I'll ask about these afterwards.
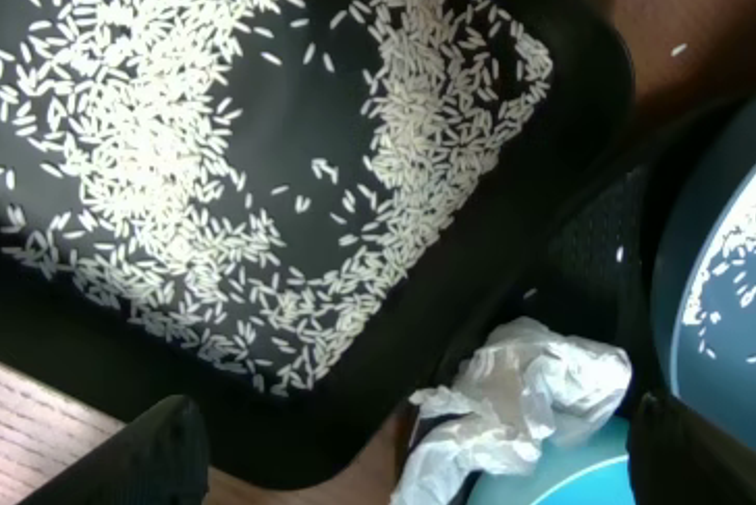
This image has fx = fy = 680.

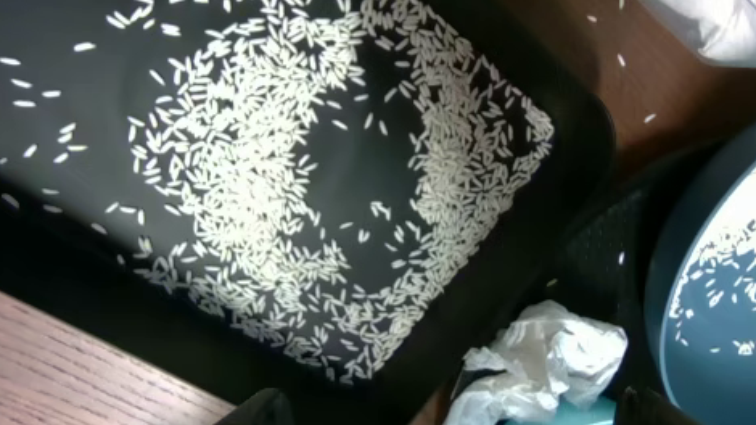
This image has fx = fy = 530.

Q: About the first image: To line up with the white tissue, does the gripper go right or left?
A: Right.
